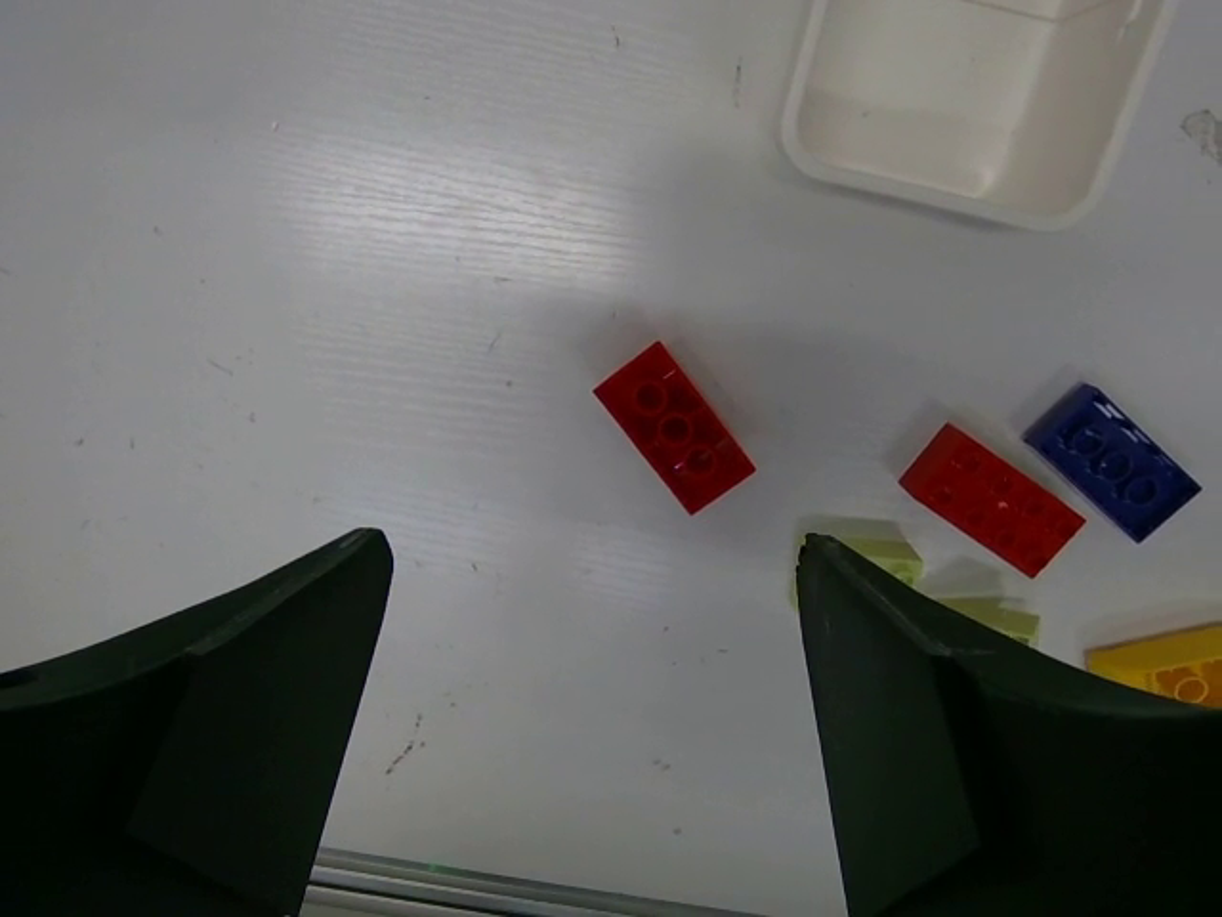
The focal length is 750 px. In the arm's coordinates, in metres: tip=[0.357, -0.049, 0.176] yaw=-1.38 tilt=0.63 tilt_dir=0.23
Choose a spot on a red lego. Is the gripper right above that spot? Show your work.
Red lego: pixel (652, 400)
Spot straight below the gripper: (607, 415)
Error right in the image ≈ 0.017 m
Error up in the image ≈ 0.006 m
Image right, in the arm's axes = (cos(yaw), sin(yaw)) = (cos(-1.38), sin(-1.38)) = (0.190, -0.982)
Image up, in the arm's axes = (-sin(yaw), cos(yaw)) = (0.982, 0.190)
Move = error right * image right + error up * image up = 0.017 * (0.190, -0.982) + 0.006 * (0.982, 0.190) = (0.009, -0.016) m
Target = tip + move = (0.357, -0.049) + (0.009, -0.016) = (0.366, -0.065) m
Distance to move = sqrt(0.009^2 + (-0.016)^2) = 0.018 m
Lined up (within 0.02 m)? 0.018 < 0.02, so yes
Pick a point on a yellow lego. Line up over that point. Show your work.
Yellow lego: pixel (1177, 667)
Spot straight below the gripper: (607, 415)
Error right in the image ≈ 0.238 m
Error up in the image ≈ -0.103 m
Image right, in the arm's axes = (cos(yaw), sin(yaw)) = (cos(-1.38), sin(-1.38)) = (0.190, -0.982)
Image up, in the arm's axes = (-sin(yaw), cos(yaw)) = (0.982, 0.190)
Move = error right * image right + error up * image up = 0.238 * (0.190, -0.982) + (-0.103) * (0.982, 0.190) = (-0.056, -0.253) m
Target = tip + move = (0.357, -0.049) + (-0.056, -0.253) = (0.301, -0.302) m
Distance to move = sqrt((-0.056)^2 + (-0.253)^2) = 0.259 m
Lined up already (within 0.02 m)? 0.259 >= 0.02, so no
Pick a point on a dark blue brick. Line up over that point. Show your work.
Dark blue brick: pixel (1089, 438)
Spot straight below the gripper: (607, 415)
Error right in the image ≈ 0.190 m
Error up in the image ≈ -0.008 m
Image right, in the arm's axes = (cos(yaw), sin(yaw)) = (cos(-1.38), sin(-1.38)) = (0.190, -0.982)
Image up, in the arm's axes = (-sin(yaw), cos(yaw)) = (0.982, 0.190)
Move = error right * image right + error up * image up = 0.190 * (0.190, -0.982) + (-0.008) * (0.982, 0.190) = (0.028, -0.188) m
Target = tip + move = (0.357, -0.049) + (0.028, -0.188) = (0.385, -0.237) m
Distance to move = sqrt(0.028^2 + (-0.188)^2) = 0.190 m
Lined up already (within 0.02 m)? 0.190 >= 0.02, so no
